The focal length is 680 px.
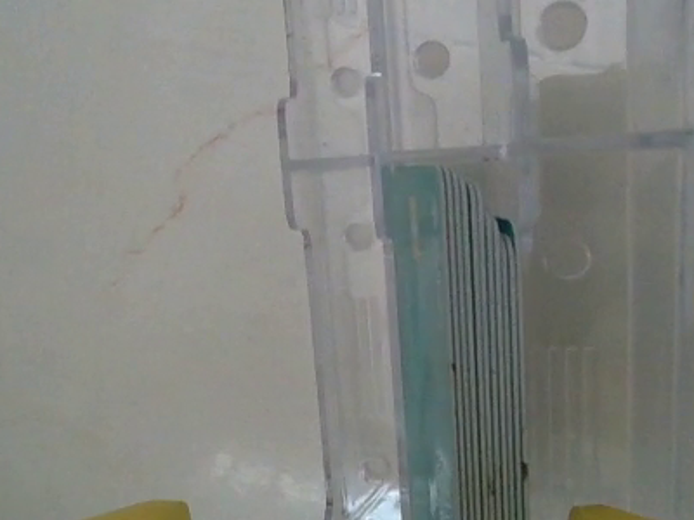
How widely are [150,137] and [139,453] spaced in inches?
3.58

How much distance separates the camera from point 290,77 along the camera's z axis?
16.8 cm

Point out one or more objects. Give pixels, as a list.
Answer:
- clear plastic case (651, 222)

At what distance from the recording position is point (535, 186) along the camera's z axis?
0.505 feet

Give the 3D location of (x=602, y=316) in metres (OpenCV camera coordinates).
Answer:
(0.059, 0.013, 0.154)

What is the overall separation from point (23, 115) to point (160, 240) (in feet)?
0.172

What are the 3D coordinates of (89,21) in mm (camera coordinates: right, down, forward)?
(-67, -62, 181)

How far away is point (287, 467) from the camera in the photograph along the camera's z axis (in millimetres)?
186

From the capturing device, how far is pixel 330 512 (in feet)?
0.604

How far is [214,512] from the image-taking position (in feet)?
0.641

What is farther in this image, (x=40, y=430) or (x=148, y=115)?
(x=40, y=430)

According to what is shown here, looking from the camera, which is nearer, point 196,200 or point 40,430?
point 196,200

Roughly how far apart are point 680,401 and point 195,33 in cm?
14.6

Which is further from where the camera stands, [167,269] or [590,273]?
[167,269]

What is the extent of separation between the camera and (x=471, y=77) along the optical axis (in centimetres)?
15.5

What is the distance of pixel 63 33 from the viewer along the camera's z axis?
7.24 inches

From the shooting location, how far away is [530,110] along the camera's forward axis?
15.2 centimetres

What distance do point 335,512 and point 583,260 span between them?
0.094m
